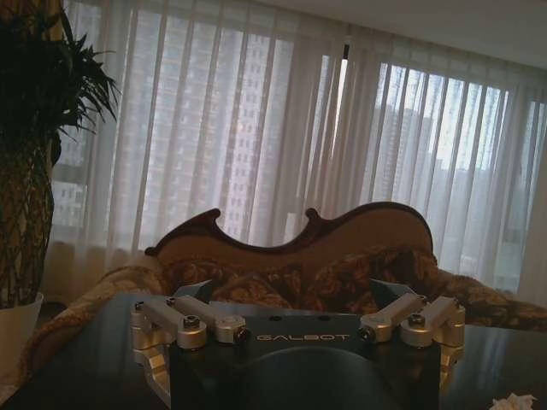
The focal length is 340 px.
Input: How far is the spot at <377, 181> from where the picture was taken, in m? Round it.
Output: 2.7 m
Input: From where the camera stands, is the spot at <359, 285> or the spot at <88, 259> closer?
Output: the spot at <359, 285>
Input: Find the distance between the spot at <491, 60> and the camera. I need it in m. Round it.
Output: 2.7 m
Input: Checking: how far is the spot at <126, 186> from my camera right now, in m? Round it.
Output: 2.3 m
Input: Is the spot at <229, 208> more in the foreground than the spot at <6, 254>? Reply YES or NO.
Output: NO
